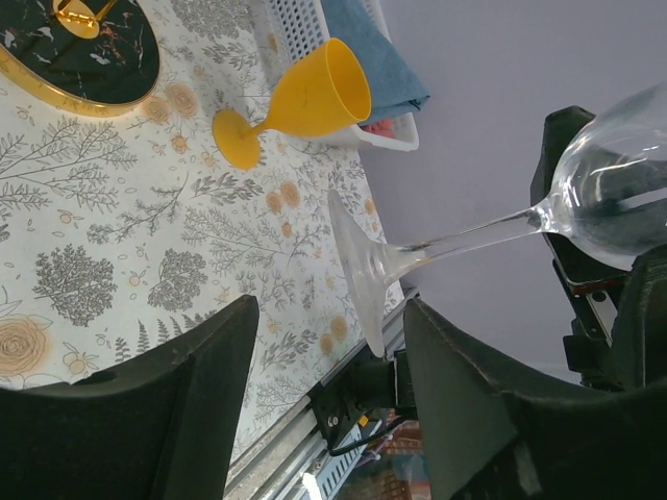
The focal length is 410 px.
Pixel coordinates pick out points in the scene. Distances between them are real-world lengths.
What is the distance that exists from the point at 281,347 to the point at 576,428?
1.483 feet

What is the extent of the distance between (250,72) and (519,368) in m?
0.556

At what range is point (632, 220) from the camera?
0.439ft

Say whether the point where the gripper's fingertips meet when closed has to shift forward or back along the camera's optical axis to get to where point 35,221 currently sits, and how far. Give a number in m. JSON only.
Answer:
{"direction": "forward", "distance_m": 0.148}

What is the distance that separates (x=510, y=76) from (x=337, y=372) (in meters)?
0.551

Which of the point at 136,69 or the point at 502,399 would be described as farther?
the point at 136,69

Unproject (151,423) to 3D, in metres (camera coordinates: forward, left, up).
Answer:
(0.066, 0.030, -0.028)

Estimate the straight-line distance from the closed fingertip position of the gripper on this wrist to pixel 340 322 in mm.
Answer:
450

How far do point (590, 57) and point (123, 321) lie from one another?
71.6cm

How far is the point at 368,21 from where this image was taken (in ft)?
2.256

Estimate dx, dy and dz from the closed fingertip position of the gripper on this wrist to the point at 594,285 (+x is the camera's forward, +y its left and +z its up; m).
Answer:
(0.064, -0.141, 0.002)

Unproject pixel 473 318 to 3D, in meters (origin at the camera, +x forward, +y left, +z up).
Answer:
(0.796, -0.271, -0.123)

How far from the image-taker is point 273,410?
44.9 cm

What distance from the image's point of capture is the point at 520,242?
719 mm

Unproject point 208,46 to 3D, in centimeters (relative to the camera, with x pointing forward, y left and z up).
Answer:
(49.0, 15.5, 25.5)

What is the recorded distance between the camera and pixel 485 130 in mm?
706

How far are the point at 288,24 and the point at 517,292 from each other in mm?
589

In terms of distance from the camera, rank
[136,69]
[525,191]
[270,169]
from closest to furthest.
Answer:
[136,69], [270,169], [525,191]

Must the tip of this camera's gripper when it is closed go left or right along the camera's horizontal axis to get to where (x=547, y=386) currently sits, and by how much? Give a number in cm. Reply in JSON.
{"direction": "right", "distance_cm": 4.1}

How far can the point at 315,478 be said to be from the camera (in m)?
0.477

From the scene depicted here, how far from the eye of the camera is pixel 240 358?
12.6 centimetres

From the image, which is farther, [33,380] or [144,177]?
[144,177]

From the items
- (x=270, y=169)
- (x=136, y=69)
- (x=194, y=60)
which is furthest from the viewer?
(x=270, y=169)

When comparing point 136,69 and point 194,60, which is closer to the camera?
point 136,69

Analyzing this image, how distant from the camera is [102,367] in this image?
31.4 cm

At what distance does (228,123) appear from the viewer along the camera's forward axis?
1.593 feet

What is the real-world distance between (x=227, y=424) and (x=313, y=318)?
0.432 metres
